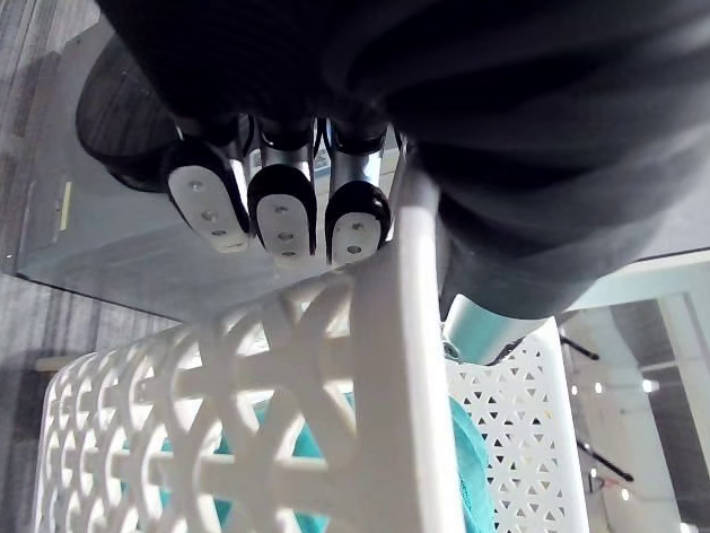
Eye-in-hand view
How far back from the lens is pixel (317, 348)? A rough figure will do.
approx. 7 cm
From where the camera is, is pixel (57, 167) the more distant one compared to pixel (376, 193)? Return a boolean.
true
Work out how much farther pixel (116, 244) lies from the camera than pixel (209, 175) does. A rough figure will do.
approx. 47 cm
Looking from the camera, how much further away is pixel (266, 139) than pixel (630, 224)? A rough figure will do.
approx. 4 cm
